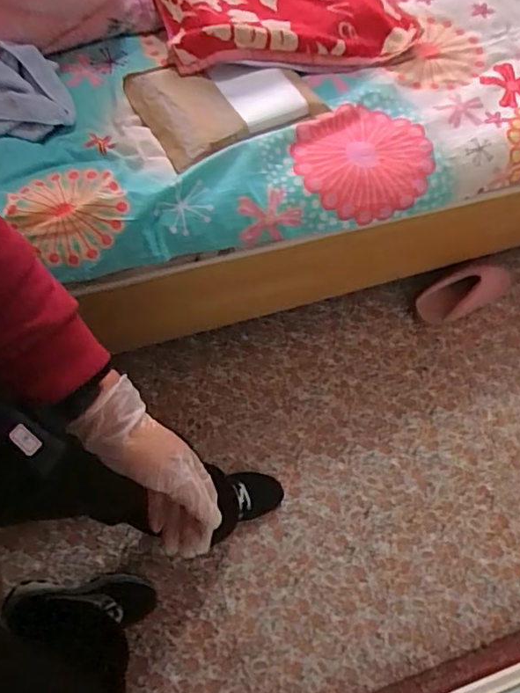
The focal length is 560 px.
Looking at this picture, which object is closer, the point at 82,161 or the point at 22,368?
the point at 22,368

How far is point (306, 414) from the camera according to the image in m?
1.16

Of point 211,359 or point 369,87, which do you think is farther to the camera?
point 211,359

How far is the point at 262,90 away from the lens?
82.5 centimetres

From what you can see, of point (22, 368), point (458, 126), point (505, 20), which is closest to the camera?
point (22, 368)

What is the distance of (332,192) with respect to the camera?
0.78m

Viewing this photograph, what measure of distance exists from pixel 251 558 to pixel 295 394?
33.2cm

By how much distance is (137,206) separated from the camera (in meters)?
0.71

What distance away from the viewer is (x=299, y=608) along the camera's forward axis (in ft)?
3.30

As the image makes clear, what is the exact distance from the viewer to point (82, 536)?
102.3 centimetres

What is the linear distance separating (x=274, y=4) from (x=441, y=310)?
69.8 centimetres

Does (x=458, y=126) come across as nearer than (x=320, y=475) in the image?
Yes

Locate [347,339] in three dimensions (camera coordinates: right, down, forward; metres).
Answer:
(0.190, -0.015, 1.232)

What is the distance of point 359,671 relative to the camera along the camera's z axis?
3.199ft

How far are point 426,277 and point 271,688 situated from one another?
2.784ft

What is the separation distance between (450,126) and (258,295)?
0.42 meters

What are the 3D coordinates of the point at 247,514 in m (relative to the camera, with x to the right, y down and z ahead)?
(-0.023, 0.312, 1.056)

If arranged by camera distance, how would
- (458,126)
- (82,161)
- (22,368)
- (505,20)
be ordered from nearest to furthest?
1. (22,368)
2. (82,161)
3. (458,126)
4. (505,20)

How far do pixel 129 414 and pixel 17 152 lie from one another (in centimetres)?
51.2

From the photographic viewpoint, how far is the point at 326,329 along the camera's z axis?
4.048 ft

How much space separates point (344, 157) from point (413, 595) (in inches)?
30.35

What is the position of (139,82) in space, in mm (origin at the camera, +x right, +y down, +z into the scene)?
(-176, -387, 806)

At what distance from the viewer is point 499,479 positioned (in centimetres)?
113.2
